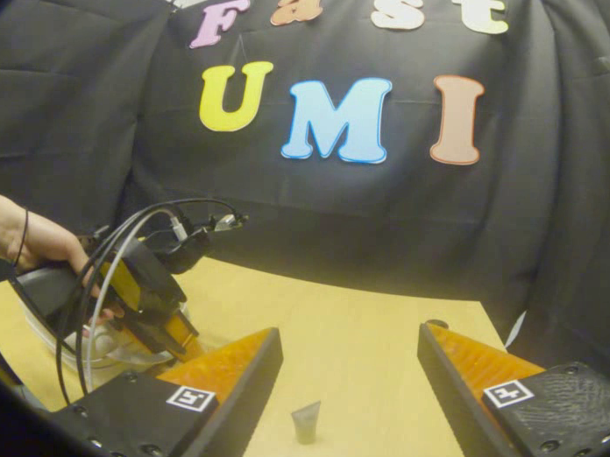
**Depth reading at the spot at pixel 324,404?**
34.5 centimeters

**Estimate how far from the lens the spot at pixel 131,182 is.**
118.9 centimeters

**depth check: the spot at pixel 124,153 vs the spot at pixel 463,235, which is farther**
The spot at pixel 124,153

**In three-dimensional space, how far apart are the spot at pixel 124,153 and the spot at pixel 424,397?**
152.7 centimeters

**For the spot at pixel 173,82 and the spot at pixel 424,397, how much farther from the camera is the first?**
69.2 centimeters

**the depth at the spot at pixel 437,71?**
66.7 centimeters

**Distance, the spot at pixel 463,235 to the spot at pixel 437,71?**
59.6 centimeters

